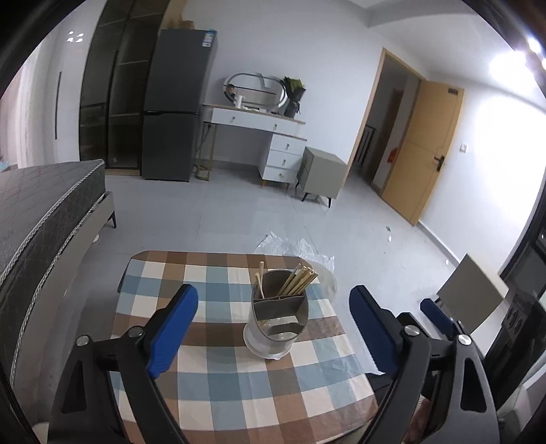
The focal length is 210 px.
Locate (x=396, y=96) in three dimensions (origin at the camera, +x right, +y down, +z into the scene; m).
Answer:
(2.469, -2.711, 2.978)

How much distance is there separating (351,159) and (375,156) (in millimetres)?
1715

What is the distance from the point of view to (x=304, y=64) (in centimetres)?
168.6

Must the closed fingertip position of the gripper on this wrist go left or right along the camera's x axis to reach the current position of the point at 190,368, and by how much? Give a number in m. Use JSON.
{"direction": "left", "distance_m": 0.167}

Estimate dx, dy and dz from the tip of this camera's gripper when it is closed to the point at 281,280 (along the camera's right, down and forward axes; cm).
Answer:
(1.7, 5.7, 26.9)

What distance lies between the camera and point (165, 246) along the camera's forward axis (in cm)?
109.4

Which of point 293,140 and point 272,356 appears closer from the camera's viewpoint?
point 272,356

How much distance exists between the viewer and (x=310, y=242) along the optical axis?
1.476 metres

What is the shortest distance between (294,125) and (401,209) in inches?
76.54

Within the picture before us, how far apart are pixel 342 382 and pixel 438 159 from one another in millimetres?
2762

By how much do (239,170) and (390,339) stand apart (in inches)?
94.09

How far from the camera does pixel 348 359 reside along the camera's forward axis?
0.434 m

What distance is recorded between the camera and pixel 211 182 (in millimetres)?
1909

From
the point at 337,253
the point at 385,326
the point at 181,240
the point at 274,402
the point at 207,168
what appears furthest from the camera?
the point at 207,168

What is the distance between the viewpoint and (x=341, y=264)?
4.417ft

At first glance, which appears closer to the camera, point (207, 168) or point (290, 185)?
point (207, 168)

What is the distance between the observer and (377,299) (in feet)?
3.739

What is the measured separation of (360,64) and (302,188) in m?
1.749

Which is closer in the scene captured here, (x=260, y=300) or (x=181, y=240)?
(x=260, y=300)

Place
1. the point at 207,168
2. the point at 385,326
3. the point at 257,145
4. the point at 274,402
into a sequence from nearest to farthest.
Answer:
the point at 385,326, the point at 274,402, the point at 207,168, the point at 257,145

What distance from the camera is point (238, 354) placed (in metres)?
0.399

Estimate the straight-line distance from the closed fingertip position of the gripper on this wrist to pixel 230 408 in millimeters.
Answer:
350

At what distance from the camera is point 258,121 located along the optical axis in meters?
1.645

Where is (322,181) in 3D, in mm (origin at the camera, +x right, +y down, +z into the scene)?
(476, -481, 1901)

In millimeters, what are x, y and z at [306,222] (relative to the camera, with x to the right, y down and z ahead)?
(284, -90, 1716)

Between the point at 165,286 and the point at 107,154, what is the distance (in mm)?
1879

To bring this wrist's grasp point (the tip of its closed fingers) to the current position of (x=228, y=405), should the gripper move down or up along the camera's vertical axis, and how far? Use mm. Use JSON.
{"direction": "down", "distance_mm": 295}
